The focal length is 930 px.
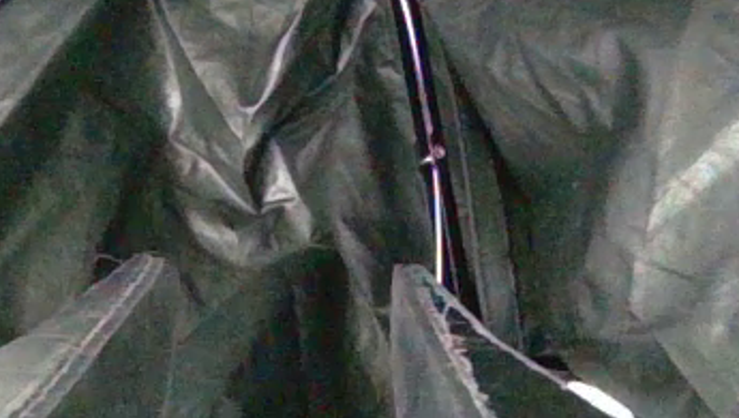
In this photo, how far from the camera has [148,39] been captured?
0.646ft

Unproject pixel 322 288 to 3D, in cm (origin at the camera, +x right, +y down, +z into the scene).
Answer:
(-1.0, 1.6, 19.5)

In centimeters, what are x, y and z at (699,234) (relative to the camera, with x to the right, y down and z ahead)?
(6.0, 0.5, 17.3)

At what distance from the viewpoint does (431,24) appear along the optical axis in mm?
178

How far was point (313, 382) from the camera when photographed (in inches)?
7.65

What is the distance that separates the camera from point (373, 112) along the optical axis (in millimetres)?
189

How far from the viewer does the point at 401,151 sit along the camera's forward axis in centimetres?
18.9

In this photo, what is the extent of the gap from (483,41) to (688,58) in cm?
3.7

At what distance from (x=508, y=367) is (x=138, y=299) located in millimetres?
51

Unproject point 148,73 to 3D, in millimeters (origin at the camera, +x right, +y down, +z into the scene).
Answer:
(-48, -29, 198)

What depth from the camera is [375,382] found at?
196mm

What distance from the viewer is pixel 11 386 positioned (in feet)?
0.295

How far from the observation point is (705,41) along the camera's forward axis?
16.9 cm

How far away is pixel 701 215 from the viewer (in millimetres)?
172
